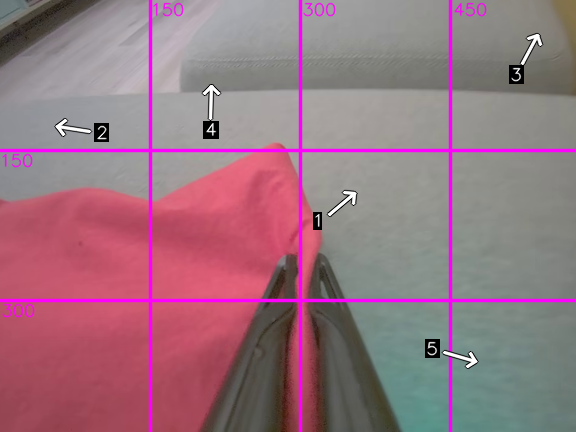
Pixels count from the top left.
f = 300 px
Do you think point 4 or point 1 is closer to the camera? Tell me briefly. Going with point 1.
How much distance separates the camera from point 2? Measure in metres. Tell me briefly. Depth: 0.296 m.
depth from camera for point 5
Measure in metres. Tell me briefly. 0.106 m or so.
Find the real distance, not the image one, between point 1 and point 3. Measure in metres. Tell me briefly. ~0.371 m
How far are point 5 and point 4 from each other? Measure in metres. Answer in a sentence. It's about 0.450 m.
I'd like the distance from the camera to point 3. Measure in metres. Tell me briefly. 0.344 m from the camera.
